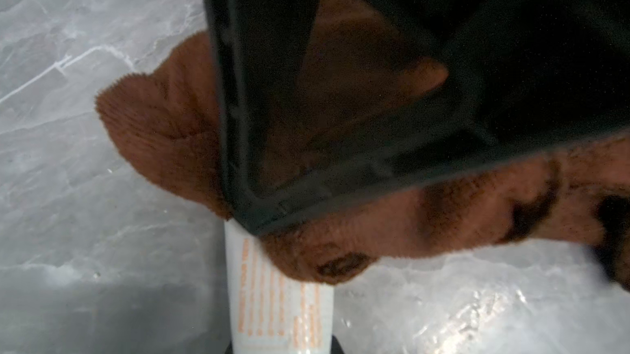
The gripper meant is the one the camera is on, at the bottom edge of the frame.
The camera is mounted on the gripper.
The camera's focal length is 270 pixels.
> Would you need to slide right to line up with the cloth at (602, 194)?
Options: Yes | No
Yes
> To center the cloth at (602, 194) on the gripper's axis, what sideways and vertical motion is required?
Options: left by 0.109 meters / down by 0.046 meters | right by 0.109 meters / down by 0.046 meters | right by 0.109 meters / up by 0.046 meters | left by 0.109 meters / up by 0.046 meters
right by 0.109 meters / up by 0.046 meters
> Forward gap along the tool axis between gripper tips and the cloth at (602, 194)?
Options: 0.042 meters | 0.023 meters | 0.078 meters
0.023 meters
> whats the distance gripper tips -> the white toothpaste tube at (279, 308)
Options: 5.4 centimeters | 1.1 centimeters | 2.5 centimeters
2.5 centimeters
